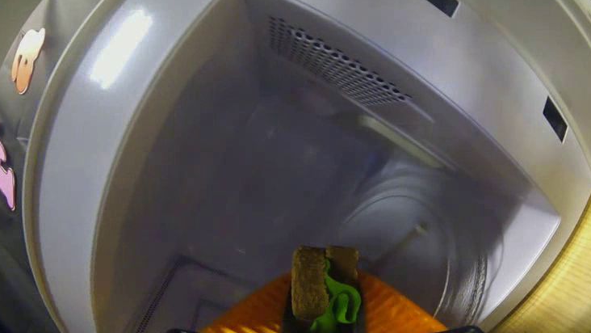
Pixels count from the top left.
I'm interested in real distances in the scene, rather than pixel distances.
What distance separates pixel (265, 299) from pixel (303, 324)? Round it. 0.02 metres.
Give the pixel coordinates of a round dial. Can't see any round dial.
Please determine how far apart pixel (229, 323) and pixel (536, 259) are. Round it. 0.14 metres.
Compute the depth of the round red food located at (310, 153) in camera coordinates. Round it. Can't see any round red food.
